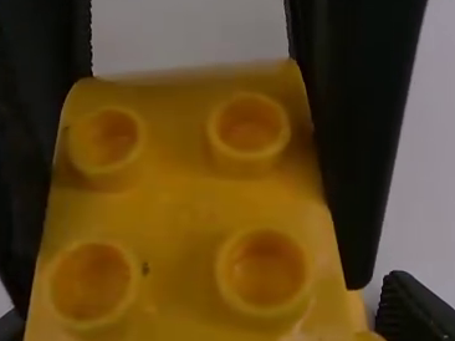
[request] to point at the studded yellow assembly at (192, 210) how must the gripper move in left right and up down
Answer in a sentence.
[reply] The offset is 0.4 cm left and 4.1 cm up.
